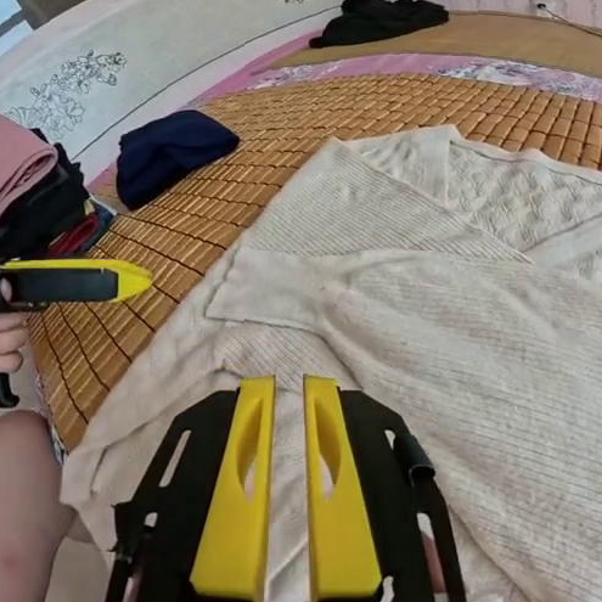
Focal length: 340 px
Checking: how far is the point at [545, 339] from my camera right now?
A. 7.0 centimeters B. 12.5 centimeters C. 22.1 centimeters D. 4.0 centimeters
C
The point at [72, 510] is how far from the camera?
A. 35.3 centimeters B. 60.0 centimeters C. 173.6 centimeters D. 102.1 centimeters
A
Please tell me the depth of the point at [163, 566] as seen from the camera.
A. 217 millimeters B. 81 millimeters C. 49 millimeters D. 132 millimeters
C
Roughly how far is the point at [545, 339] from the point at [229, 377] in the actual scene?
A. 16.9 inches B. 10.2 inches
B
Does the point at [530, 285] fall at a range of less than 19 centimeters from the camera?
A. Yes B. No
B
